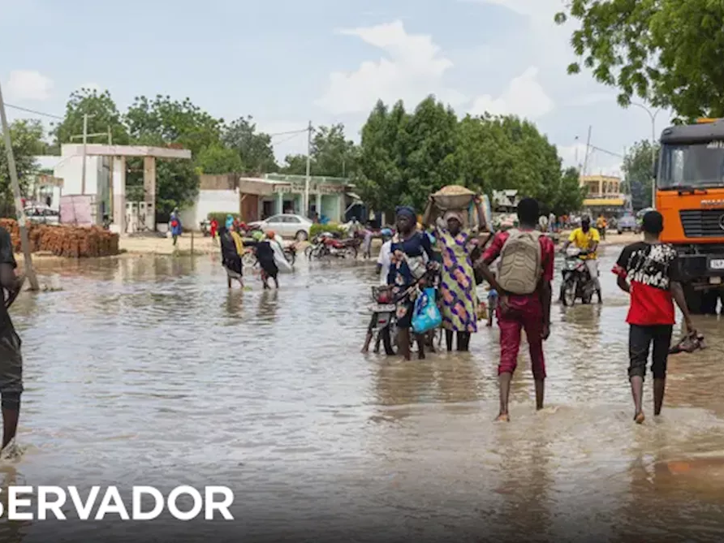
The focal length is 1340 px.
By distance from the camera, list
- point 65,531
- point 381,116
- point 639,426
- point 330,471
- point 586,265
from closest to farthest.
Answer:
point 65,531
point 330,471
point 639,426
point 586,265
point 381,116

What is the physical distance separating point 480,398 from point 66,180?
219 ft

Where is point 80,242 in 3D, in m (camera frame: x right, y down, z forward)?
(-9.42, -0.98, 45.04)

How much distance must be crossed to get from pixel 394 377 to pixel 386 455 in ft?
15.0

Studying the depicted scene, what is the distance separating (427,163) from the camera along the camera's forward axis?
240ft

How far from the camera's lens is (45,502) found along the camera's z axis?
7525 mm

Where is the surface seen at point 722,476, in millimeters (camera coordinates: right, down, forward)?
(2204, 1254, 8137)

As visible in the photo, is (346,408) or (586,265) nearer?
(346,408)

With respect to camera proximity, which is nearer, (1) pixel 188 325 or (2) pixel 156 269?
(1) pixel 188 325

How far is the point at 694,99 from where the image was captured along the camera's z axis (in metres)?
33.5

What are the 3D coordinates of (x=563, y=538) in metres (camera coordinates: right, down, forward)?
(1.01, 1.33, 6.66)

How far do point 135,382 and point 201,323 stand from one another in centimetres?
727

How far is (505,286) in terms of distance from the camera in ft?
34.3

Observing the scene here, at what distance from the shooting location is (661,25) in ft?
105

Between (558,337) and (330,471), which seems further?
(558,337)

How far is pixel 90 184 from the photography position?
247 feet

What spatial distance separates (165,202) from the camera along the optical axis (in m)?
79.3

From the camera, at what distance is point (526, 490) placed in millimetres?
7857

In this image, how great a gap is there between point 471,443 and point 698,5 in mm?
23420

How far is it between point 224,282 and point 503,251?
21.9 meters

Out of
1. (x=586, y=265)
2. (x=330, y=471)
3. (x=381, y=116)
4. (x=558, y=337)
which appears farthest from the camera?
(x=381, y=116)

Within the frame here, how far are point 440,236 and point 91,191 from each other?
62.3 metres

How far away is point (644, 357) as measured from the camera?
10.3m
